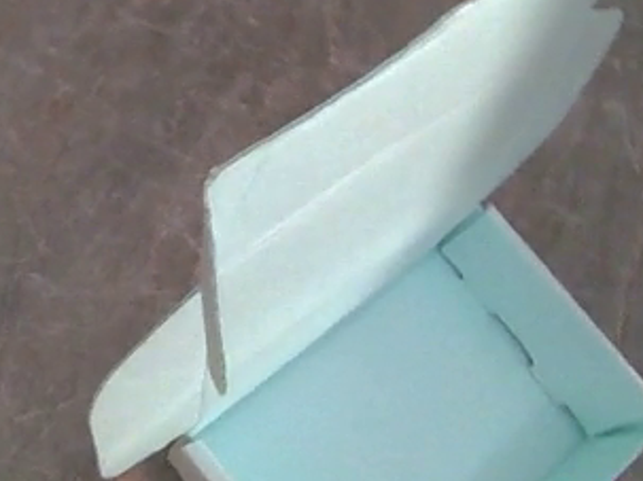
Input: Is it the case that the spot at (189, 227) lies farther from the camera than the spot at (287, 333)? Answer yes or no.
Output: yes
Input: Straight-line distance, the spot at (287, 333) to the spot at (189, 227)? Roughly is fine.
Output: 9 centimeters
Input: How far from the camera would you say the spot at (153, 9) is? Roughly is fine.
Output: 37 centimeters
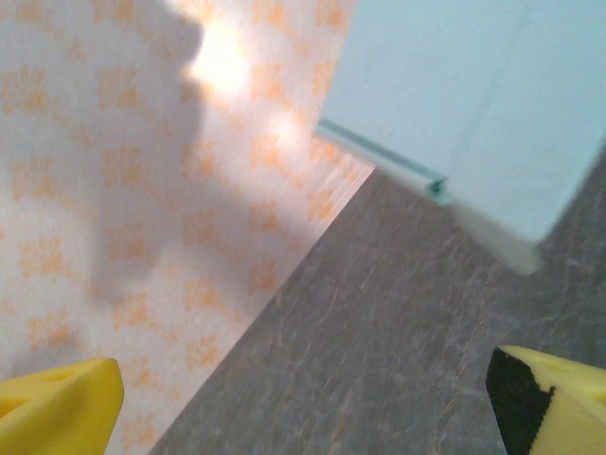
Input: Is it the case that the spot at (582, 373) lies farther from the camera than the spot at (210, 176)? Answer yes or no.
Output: no
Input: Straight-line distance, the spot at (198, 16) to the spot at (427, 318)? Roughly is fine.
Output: 44 centimeters
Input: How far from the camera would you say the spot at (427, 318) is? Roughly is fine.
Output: 37 centimeters
